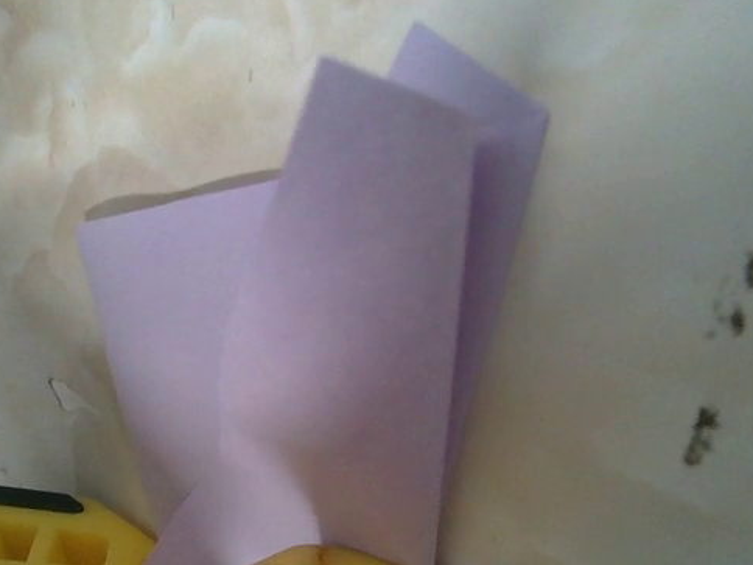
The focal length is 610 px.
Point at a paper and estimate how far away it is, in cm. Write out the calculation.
Location: (301, 321)
Edges: (308, 98), (338, 542)
Span in the image = √((338 - 308)² + (542 - 98)²) = 445 px
True span ≈ 6.0 cm
Distance = focal length · true span / span in the image = 610 · 6.0 / 445 = 8.2 cm
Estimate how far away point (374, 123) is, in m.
0.07
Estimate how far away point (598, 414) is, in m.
0.06
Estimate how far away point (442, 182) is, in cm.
6.5
